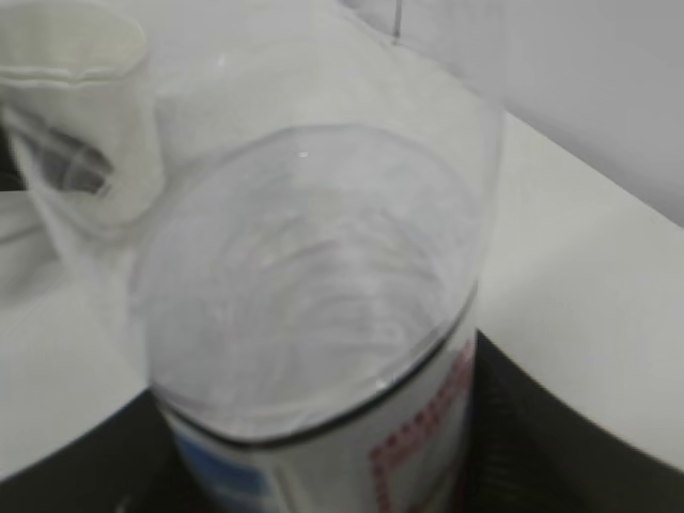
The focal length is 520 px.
distance camera pixel (613, 36)
(Unit: centimeters) Leave out the unit.
33.7
How far does the camera sit from pixel (646, 252) (centimeters)? Leave out the unit.
30.7
depth from camera for pixel (646, 187)
(Unit: centimeters) Leave out the unit.
36.0
How much is the distance from pixel (646, 187) to pixel (11, 226) (centimeters)? Leave out the unit.
40.2
From the camera, how far is pixel (11, 226) (centimeters)? Leave out the unit.
30.5
How much distance separates the camera from pixel (607, 241) (centimeters)? Leave out the unit.
31.3
Pixel (521, 276) is how far from pixel (613, 36) (centimeters)? Leave out the unit.
17.3
Along the camera's viewing axis, how much farther is pixel (585, 57) than pixel (521, 276) (centimeters)? Leave out the unit.
7.0
